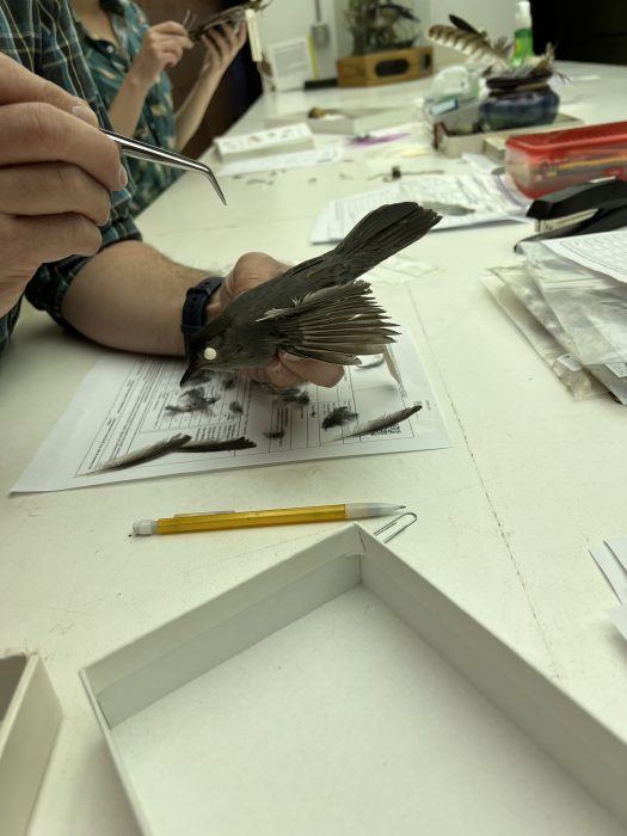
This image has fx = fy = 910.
In the real world, how wide is the gray bird specimen near [314, 302]? Tell me briefly.
Around 69 mm across.

Work out which of the clear plastic zip bag near [547, 333] and the gray bird specimen near [314, 302] is closer to the camera. Tell me briefly.
the gray bird specimen

Compute the real length of the gray bird specimen near [314, 302]. Answer in a sentence.
It's about 188 mm long.

